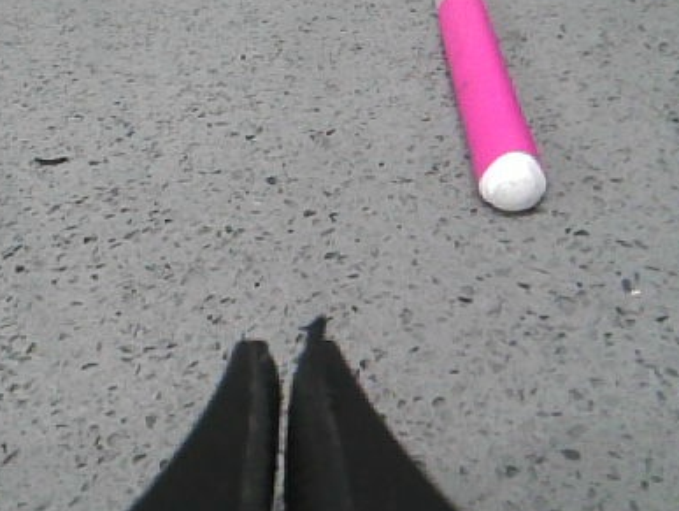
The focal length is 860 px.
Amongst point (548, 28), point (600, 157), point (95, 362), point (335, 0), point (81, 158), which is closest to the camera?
point (95, 362)

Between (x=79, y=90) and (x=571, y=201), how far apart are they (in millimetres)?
160

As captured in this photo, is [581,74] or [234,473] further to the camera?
[581,74]

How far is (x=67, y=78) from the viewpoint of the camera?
0.283 metres

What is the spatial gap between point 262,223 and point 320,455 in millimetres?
133

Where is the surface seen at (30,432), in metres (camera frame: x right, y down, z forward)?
(-0.061, 0.035, 0.174)

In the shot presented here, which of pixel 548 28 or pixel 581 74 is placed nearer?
pixel 581 74

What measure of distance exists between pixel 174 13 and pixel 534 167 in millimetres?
169

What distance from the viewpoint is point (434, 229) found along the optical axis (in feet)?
0.685

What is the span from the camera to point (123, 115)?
262 mm

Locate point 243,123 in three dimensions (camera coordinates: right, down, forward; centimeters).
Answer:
(-2.8, -3.9, 25.1)

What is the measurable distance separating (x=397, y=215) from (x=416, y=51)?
82mm

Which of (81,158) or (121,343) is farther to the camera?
(81,158)

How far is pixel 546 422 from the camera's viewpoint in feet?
0.547

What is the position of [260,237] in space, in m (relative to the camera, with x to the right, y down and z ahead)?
(-0.019, -0.004, 0.212)

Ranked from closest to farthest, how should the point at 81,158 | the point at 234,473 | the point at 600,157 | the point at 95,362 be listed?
the point at 234,473
the point at 95,362
the point at 600,157
the point at 81,158

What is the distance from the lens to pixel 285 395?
15.7 centimetres

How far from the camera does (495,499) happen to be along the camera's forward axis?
0.512ft

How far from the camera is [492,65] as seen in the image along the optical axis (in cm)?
23.9

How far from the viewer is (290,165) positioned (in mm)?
233

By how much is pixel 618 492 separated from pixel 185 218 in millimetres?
118

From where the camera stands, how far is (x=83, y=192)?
23.3 cm

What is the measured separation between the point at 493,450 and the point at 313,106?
0.126m
